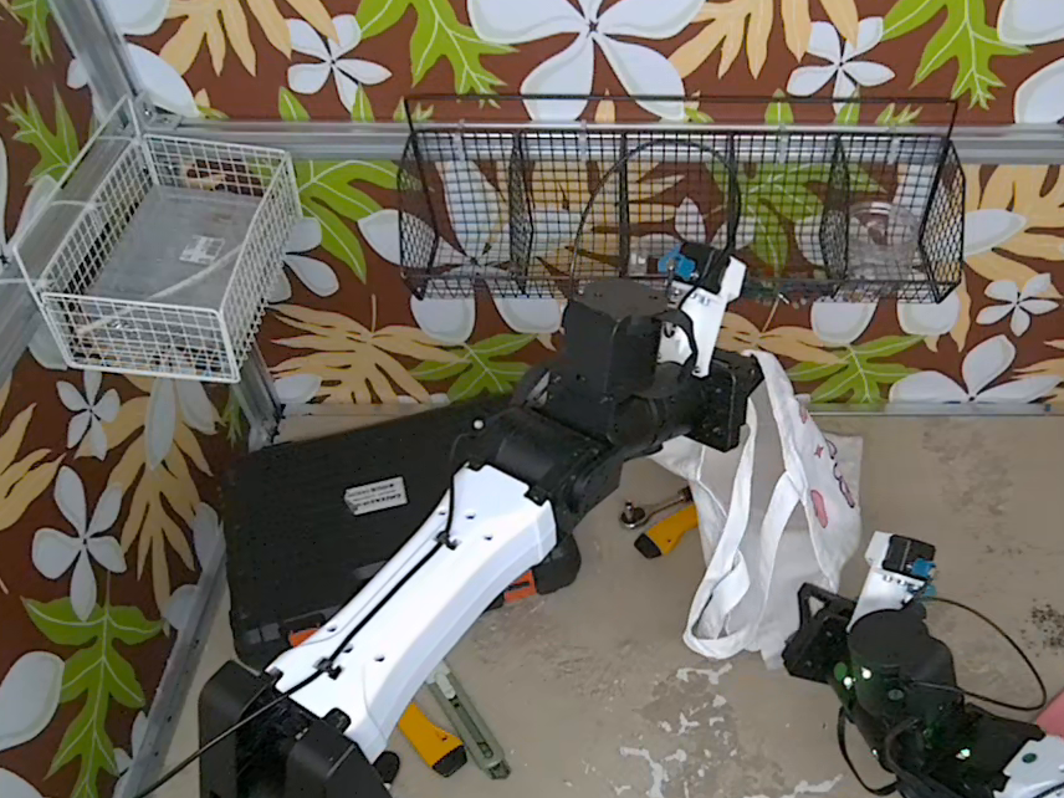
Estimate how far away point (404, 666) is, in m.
0.49
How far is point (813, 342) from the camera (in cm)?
118.8
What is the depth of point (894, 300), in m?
1.14
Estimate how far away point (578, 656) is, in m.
1.00
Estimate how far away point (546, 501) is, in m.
0.55
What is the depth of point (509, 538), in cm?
53.5
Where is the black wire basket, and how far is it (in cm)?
(798, 200), 99.3 cm
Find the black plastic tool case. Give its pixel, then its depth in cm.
(341, 510), 103.8 cm
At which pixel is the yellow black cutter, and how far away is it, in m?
(445, 755), 0.910 m
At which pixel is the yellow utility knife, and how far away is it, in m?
(665, 536), 1.073 m
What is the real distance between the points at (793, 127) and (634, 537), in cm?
48.6
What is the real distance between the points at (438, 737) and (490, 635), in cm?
13.5
